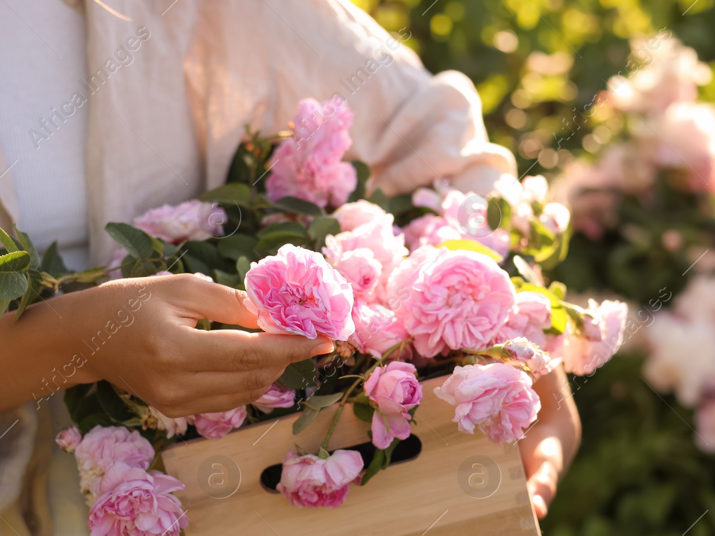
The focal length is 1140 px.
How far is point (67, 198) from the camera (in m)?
0.77
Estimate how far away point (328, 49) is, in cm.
81.6
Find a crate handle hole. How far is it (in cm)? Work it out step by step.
Pixel: (365, 453)
Opposite edges: (259, 480), (419, 444)
Apparent size = √((419 − 259)² + (480 − 444)²) = 164 px
True size ≈ 10.2 cm
Distance = focal length × true size ÷ apparent size = 1140 × 10.2 ÷ 164 = 70.9 cm
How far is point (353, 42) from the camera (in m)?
0.82
